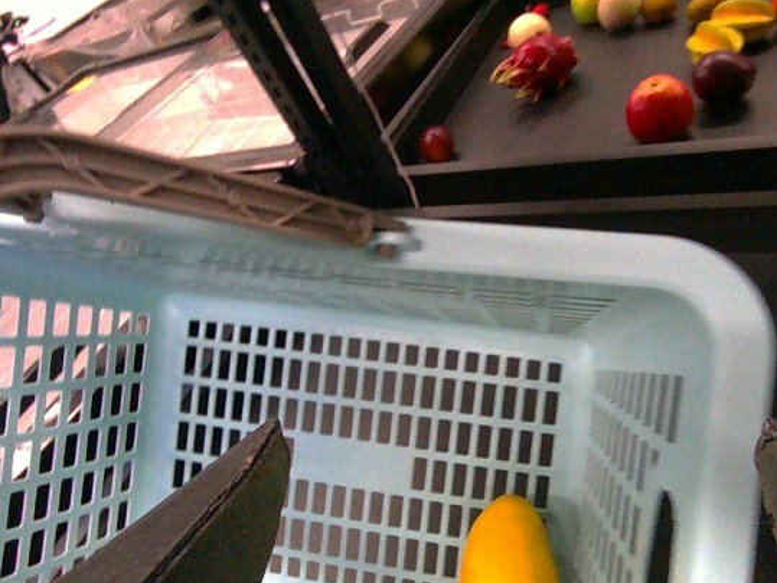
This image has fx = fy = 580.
the mango at 508,577 relative to the jaws, all three axes please
[centimeters] Roughly is fine.
right 2; down 22; forward 12
